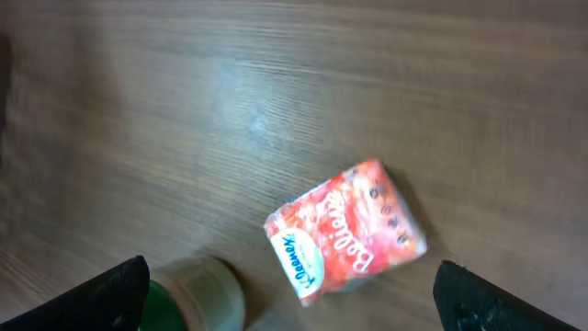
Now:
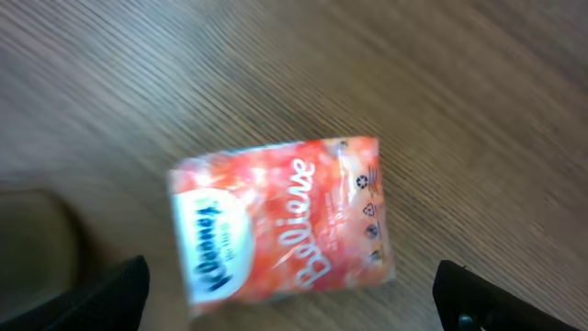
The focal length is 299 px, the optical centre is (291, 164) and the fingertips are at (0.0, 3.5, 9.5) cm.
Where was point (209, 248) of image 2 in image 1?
[298, 264]
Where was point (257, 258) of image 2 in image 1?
[326, 262]
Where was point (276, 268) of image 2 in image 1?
[339, 264]
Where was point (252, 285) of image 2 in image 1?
[329, 279]
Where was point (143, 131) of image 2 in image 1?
[244, 204]
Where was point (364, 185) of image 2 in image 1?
[376, 195]
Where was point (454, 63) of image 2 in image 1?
[433, 66]
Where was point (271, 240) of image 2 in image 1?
[330, 248]
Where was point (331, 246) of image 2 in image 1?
[368, 242]
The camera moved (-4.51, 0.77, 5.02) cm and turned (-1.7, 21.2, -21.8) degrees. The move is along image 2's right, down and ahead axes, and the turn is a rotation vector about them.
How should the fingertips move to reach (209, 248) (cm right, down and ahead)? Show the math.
In image 1: (298, 264)
Lens distortion: small
Without the rotation = (298, 264) rotated by (1.7, -21.2, 21.8) degrees = (146, 236)
Disparity in x = 146 - 209 = -63 px
Pixels from centre = 146 - 291 = -145 px
Depth = (focal length · move right - pixels from centre · move ahead) / disparity = (299 · (-4.51) - (-145) · 5.02) / (-63) = (-1348.49 - (-727.9)) / (-63) = -620.59 / (-63) = 9.9 cm
Right of the camera = (x - centre x) · depth / focal length = (209 - 291) · 9.9 / 299 = -2.7 cm
Down from the camera = (y - centre y) · depth / focal length = (248 - 164) · 9.9 / 299 = 2.8 cm
From the fingertips = (right, down, depth) - fingertips = (-2.7, 2.8, 9.9) - (0.0, 3.5, 9.5) = (-2.7, -0.7, 0.4) cm
Is that point where the fingertips would close? maybe
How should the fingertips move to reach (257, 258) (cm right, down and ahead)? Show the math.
In image 1: (326, 262)
Lens distortion: small
Without the rotation = (326, 262) rotated by (1.7, -21.2, 21.8) degrees = (177, 242)
Disparity in x = 177 - 257 = -80 px
Pixels from centre = 177 - 291 = -114 px
Depth = (focal length · move right - pixels from centre · move ahead) / disparity = (299 · (-4.51) - (-114) · 5.02) / (-80) = (-1348.49 - (-572.28)) / (-80) = -776.21 / (-80) = 9.7 cm
Right of the camera = (x - centre x) · depth / focal length = (257 - 291) · 9.7 / 299 = -1.1 cm
Down from the camera = (y - centre y) · depth / focal length = (258 - 164) · 9.7 / 299 = 3.0 cm
From the fingertips = (right, down, depth) - fingertips = (-1.1, 3.0, 9.7) - (0.0, 3.5, 9.5) = (-1.1, -0.5, 0.2) cm
Is that point where the fingertips would close? yes
